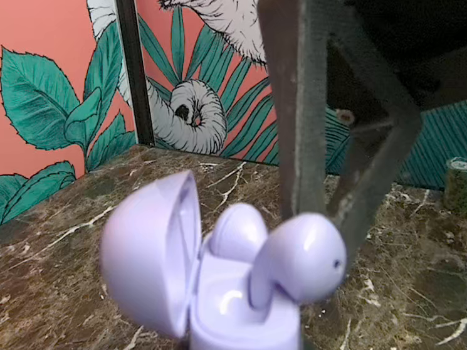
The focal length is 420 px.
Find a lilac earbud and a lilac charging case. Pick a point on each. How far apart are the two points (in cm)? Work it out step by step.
Lilac earbud: pixel (302, 254), depth: about 7.8 cm
Lilac charging case: pixel (181, 288), depth: about 7.8 cm
Offset across the image: about 2.3 cm
Depth offset = 7.8 - 7.8 = 0.0 cm
Distance = sqrt(offset across the image^2 + depth offset^2) = sqrt(2.3^2 + 0.0^2) = 2.3 cm
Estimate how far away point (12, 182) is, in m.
0.788
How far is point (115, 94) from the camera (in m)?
1.015
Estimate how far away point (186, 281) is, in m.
0.081
